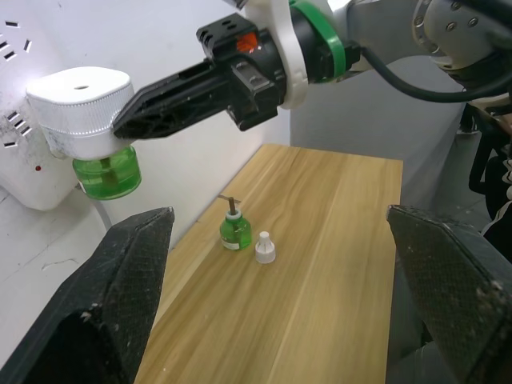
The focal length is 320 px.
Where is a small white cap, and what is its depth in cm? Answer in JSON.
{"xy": [266, 250], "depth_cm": 40.5}
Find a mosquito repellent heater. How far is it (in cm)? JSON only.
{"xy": [80, 100], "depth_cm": 16.7}
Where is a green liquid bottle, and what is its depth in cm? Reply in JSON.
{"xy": [106, 174], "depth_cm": 20.0}
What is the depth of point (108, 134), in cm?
18.1
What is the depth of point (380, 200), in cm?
50.8
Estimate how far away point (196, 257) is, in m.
0.43
